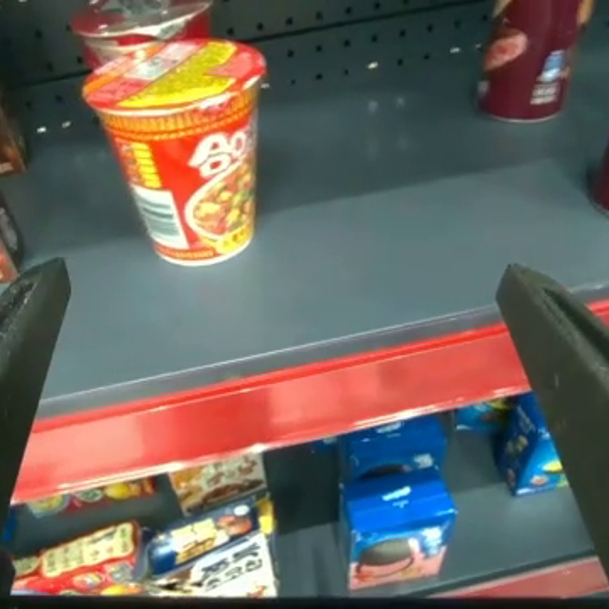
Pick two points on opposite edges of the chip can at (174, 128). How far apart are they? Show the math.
True size ≈ 12.3 cm
Edge pixels: (174, 43), (174, 261)
Size in the image = 261 - 43 = 218 px
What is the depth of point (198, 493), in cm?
62.8
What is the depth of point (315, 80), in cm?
48.9
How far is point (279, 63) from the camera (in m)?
0.474
